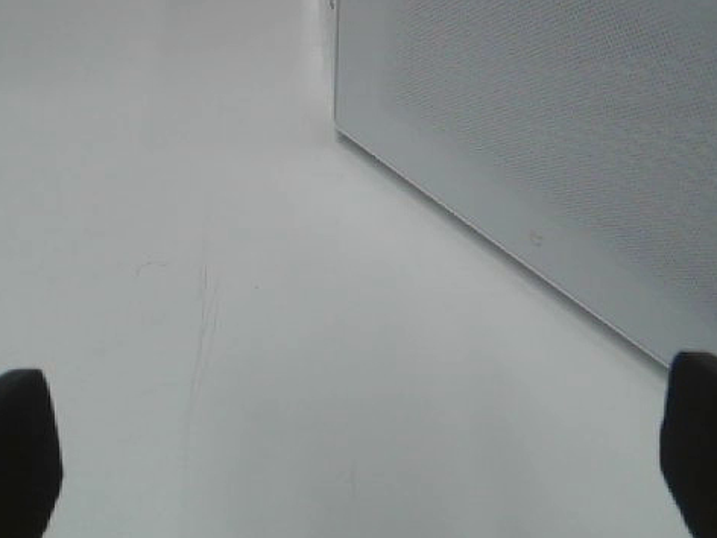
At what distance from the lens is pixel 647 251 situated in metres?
0.370

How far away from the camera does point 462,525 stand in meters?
0.360

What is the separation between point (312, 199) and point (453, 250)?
0.099 metres

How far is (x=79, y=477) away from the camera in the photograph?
0.369 meters

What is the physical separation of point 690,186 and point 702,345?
91 millimetres

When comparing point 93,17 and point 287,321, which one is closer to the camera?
point 287,321

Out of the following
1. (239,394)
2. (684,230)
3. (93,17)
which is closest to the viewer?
(684,230)

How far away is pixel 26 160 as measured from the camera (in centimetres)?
50.6

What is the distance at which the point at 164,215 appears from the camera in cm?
47.9

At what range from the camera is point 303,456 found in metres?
0.378

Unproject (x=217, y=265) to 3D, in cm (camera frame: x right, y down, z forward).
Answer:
(-8.5, -0.2, 45.4)

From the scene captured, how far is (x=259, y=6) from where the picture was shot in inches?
24.99

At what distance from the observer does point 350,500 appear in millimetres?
365

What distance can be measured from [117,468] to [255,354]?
0.291 ft

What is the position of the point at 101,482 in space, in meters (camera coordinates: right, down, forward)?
(-0.123, 0.101, 0.367)

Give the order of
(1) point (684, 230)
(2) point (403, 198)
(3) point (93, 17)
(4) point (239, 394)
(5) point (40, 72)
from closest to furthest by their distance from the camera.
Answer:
(1) point (684, 230)
(4) point (239, 394)
(2) point (403, 198)
(5) point (40, 72)
(3) point (93, 17)

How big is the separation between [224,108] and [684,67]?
0.341 m

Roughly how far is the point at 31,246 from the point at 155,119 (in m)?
0.133

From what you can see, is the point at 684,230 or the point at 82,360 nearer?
the point at 684,230

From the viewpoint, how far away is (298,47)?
23.61 inches

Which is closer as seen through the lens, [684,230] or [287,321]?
[684,230]

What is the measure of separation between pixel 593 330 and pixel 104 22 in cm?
45.4

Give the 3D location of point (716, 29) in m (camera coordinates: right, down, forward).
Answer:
(0.136, -0.091, 0.282)
